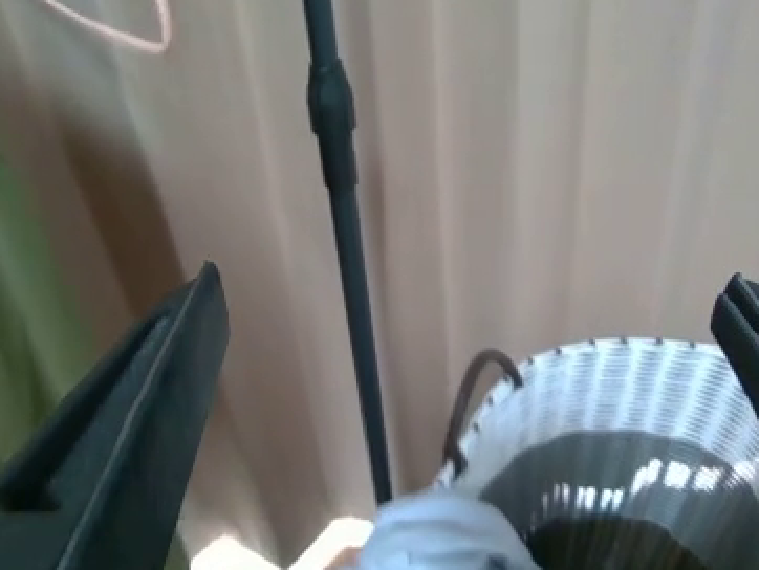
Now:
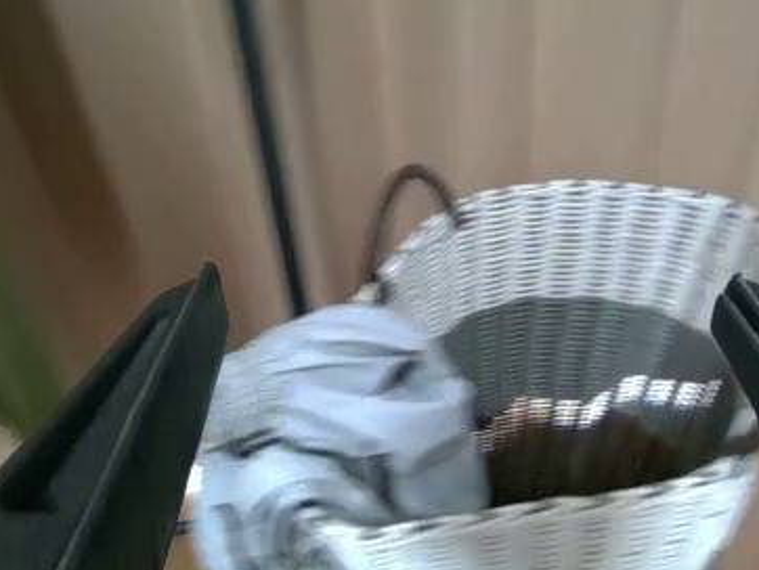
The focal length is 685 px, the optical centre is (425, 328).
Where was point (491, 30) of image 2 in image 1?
[542, 196]
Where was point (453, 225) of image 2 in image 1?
[515, 386]
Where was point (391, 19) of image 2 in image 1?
[454, 194]
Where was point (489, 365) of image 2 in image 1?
[538, 485]
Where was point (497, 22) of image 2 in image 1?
[548, 190]
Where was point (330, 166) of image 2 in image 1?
[395, 312]
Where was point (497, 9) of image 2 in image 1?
[548, 180]
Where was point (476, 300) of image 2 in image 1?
[530, 437]
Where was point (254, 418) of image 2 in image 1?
out of view
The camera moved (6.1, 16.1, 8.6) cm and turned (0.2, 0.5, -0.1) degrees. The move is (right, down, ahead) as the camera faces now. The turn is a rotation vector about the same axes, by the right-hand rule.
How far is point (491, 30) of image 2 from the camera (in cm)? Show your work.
Same point in image 1: (542, 196)
Lens distortion: small
Corrected for the turn = (542, 196) rotated by (-0.2, -0.5, 0.1) degrees = (536, 199)
Shift in y = 199 - 30 = 169 px
Pixels from centre = 199 - 328 = -129 px
Depth = (focal length · move down - pixels from centre · move ahead) / shift = (685 · 16.1 - (-129) · 8.6) / 169 = (11028.5 - (-1109.4)) / 169 = 12137.9 / 169 = 71.8 cm
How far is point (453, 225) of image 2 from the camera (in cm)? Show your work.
Same point in image 1: (515, 386)
Lens distortion: small
Corrected for the turn = (515, 386) rotated by (-0.2, -0.5, 0.1) degrees = (509, 388)
Shift in y = 388 - 225 = 163 px
Pixels from centre = 388 - 328 = 60 px
Depth = (focal length · move down - pixels from centre · move ahead) / shift = (685 · 16.1 - 60 · 8.6) / 163 = (11028.5 - 516) / 163 = 10512.5 / 163 = 64.5 cm
